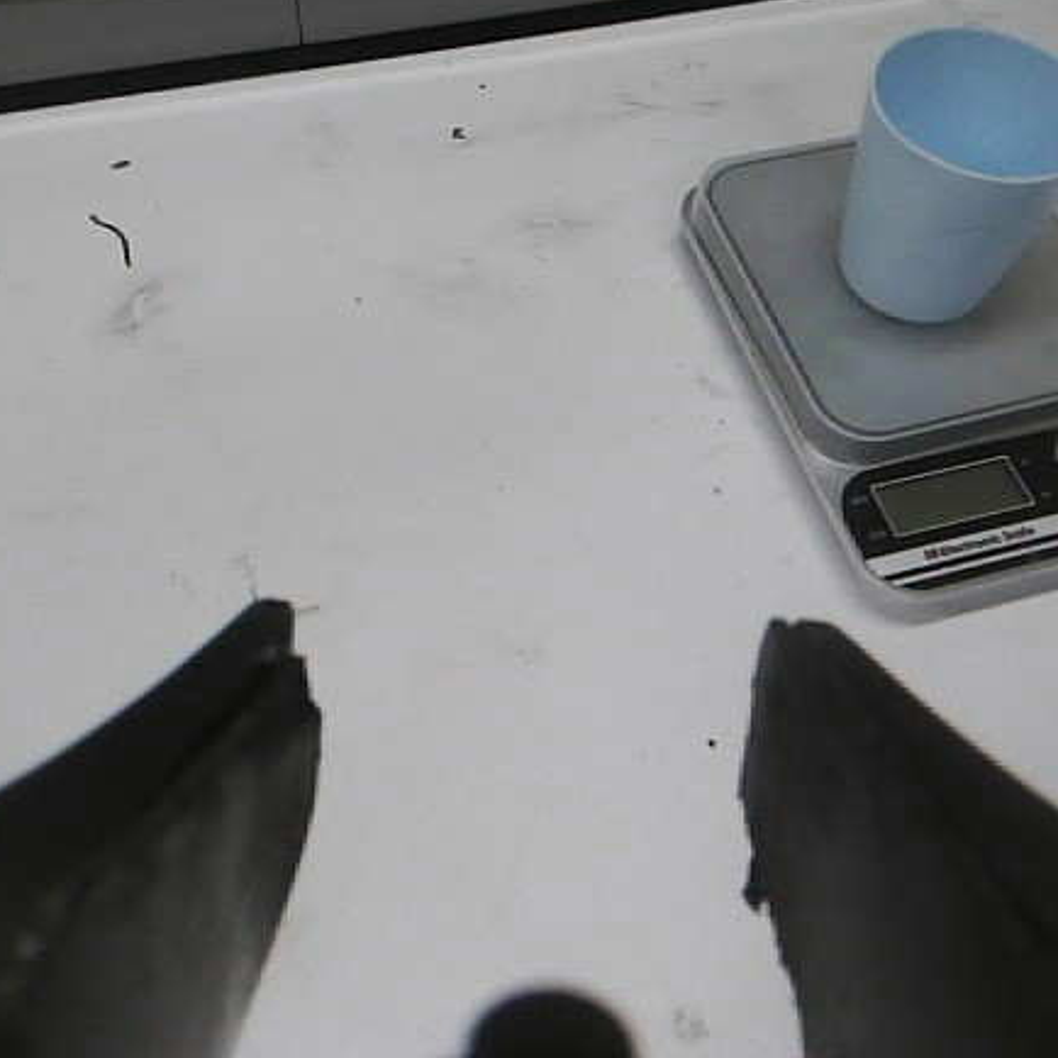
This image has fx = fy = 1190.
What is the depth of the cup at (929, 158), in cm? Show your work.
Actual size ≈ 6.9 cm
Endpoints: (864, 114), (1037, 232)
Size in the image = sqrt((1037 - 864)^2 + (232 - 114)^2) = 209 px
Distance = focal length * actual size / size in the image = 1190 * 6.9 / 209 = 39.3 cm
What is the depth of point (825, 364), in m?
0.429
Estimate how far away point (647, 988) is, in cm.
33.9
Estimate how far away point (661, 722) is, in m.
0.385
